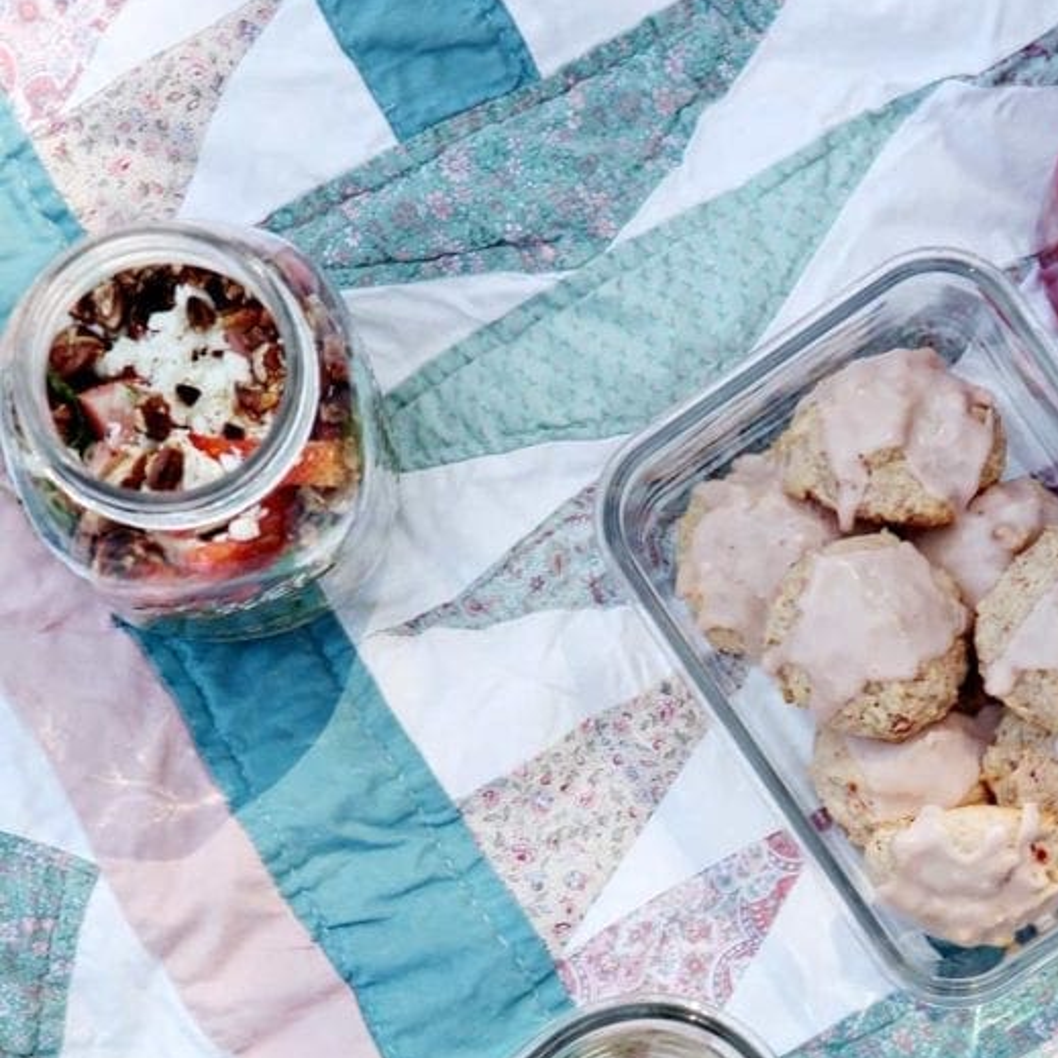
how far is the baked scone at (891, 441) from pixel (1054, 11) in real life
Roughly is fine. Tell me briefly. Approximately 6 inches.
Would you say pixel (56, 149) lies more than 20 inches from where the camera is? yep
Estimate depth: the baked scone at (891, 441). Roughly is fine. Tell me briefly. 38 inches, roughly.
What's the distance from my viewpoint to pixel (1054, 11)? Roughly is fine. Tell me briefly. The camera is 41 inches from pixel (1054, 11).
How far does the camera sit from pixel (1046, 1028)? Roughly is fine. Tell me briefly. Around 41 inches.
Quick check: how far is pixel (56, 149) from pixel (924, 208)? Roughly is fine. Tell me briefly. The distance is about 10 inches.
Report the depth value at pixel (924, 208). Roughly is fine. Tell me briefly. Close to 41 inches.
